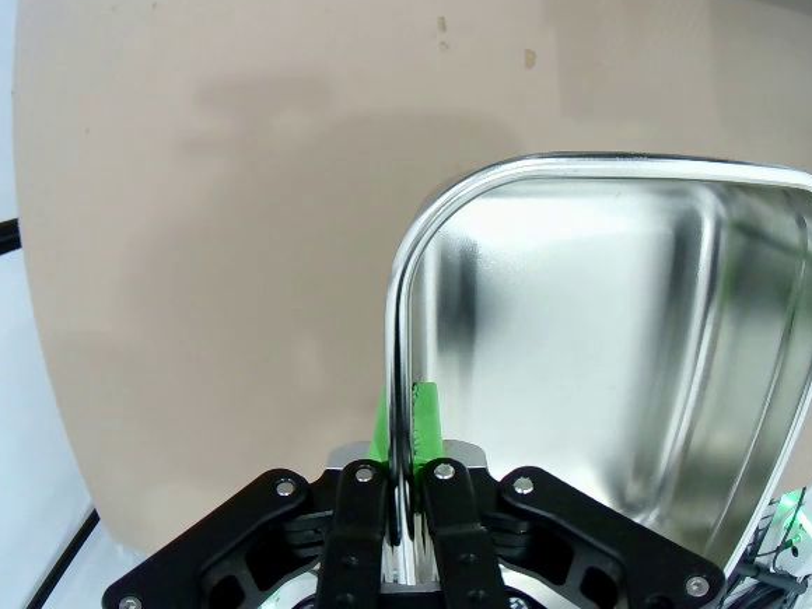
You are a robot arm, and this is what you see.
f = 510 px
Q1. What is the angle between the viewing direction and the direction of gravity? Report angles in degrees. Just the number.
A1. 18

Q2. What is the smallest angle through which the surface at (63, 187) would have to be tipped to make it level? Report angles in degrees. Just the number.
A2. 0

